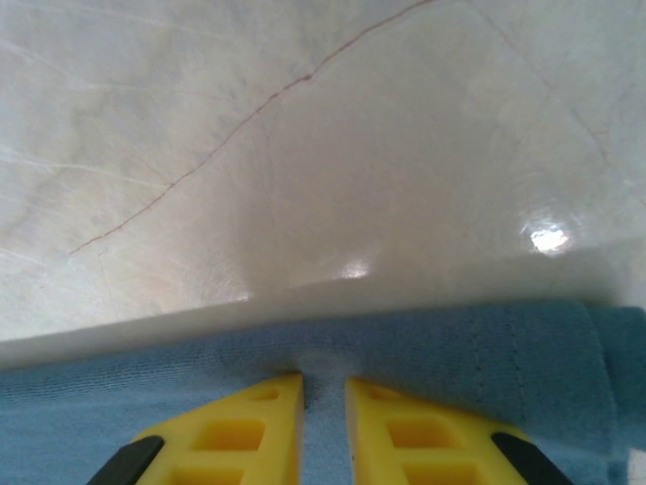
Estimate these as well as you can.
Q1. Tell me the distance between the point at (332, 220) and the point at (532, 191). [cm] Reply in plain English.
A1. Between the point at (332, 220) and the point at (532, 191), the distance is 3.2 centimetres.

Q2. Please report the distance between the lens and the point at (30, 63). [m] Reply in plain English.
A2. The range from the camera to the point at (30, 63) is 0.062 metres.

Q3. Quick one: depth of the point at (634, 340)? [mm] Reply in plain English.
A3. Measured from the camera, the point at (634, 340) is 67 millimetres away.

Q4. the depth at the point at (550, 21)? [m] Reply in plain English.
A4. The depth of the point at (550, 21) is 0.050 metres.

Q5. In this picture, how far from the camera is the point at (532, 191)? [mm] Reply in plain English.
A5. The camera sees the point at (532, 191) at a depth of 62 millimetres.

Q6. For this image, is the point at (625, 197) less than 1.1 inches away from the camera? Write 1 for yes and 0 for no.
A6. 0

